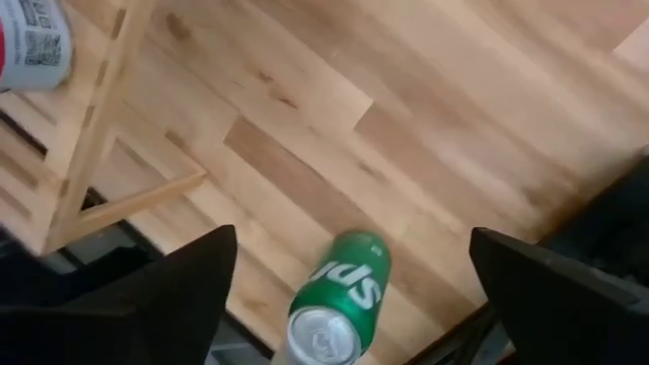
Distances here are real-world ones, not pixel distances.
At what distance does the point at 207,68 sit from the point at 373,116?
175mm

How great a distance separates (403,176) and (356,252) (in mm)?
81

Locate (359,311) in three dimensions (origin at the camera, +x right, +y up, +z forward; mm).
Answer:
(20, -90, 228)

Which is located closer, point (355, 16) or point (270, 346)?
point (355, 16)

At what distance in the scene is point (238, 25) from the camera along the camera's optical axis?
0.305 meters

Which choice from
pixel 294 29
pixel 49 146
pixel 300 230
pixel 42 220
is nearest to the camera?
pixel 49 146

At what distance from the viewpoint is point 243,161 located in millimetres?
346

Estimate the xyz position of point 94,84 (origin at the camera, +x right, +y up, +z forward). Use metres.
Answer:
(-0.121, 0.050, 0.166)

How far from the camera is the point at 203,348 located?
83 mm

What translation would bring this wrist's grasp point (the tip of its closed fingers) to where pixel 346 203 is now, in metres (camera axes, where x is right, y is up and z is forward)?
(0.005, -0.002, 0.215)

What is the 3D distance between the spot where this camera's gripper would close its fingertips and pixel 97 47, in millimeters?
157

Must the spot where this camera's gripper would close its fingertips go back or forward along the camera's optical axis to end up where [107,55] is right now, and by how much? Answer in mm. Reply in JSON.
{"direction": "forward", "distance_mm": 50}

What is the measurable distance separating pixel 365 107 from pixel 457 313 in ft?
0.720

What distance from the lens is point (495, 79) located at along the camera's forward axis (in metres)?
0.256

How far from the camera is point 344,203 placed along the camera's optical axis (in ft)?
1.067

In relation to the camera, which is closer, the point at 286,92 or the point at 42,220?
the point at 42,220

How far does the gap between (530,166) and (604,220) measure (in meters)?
0.062

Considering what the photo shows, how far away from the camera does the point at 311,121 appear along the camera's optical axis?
31.1 cm

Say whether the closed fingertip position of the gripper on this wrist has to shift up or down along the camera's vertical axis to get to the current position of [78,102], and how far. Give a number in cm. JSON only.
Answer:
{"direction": "up", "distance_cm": 6.0}

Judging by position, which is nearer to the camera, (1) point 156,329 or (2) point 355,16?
(1) point 156,329

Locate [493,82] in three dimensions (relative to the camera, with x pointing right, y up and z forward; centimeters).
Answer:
(12.8, 7.8, 25.7)

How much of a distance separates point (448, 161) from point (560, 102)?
0.301ft

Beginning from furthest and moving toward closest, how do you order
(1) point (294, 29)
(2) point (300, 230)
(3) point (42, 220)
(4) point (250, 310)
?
(4) point (250, 310) > (2) point (300, 230) > (1) point (294, 29) > (3) point (42, 220)

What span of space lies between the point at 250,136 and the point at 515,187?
249mm

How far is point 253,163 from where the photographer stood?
0.343 m

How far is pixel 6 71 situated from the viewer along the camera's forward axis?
0.137 meters

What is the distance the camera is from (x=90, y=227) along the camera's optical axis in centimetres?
23.9
